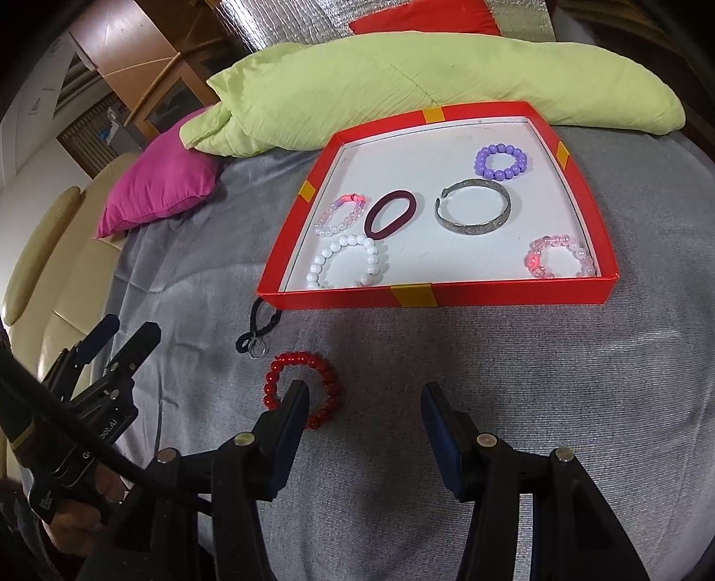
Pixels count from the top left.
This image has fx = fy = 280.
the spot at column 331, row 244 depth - 9.2in
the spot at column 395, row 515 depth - 4.9in
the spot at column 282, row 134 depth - 13.0in
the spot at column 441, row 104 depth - 10.0in
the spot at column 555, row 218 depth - 6.3in
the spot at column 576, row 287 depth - 4.7in
